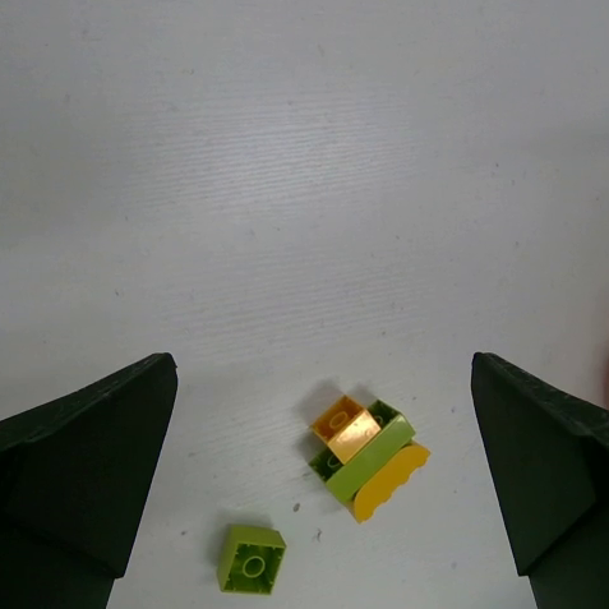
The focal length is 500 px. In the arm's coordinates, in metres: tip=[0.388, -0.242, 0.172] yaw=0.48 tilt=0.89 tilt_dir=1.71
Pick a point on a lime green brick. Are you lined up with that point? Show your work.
Lime green brick: pixel (342, 480)
Spot straight below the gripper: (229, 322)
Offset right in the picture ~ 0.060 m
Offset up in the picture ~ -0.095 m
Picture right, in the arm's axes = (cos(yaw), sin(yaw)) = (cos(0.48), sin(0.48)) = (0.887, 0.462)
Picture up, in the arm's axes = (-sin(yaw), cos(yaw)) = (-0.462, 0.887)
Move = offset right * picture right + offset up * picture up = 0.060 * (0.887, 0.462) + (-0.095) * (-0.462, 0.887) = (0.097, -0.057) m
Goal = tip + move = (0.388, -0.242) + (0.097, -0.057) = (0.485, -0.299) m
Length of the move = sqrt(0.097**2 + (-0.057)**2) = 0.113 m
Lined up (within 0.02 m)? 0.113 >= 0.02, so no
